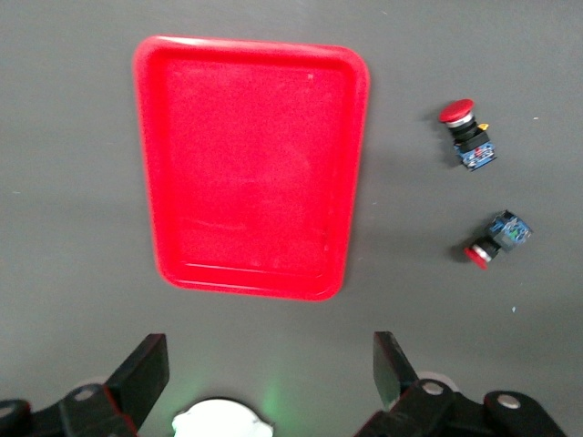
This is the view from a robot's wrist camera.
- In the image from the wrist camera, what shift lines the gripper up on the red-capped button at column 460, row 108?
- 19.8 centimeters right / 17.0 centimeters up.
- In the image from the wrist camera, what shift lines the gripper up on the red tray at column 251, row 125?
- 4.3 centimeters left / 15.9 centimeters up.
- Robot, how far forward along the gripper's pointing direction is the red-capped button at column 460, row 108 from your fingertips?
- ~24.9 centimeters.
